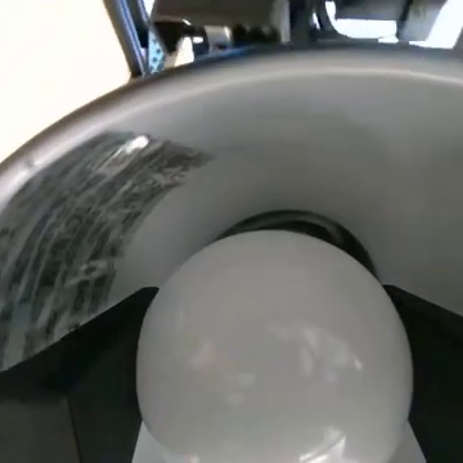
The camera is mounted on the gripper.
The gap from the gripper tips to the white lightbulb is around 3.8 centimetres.
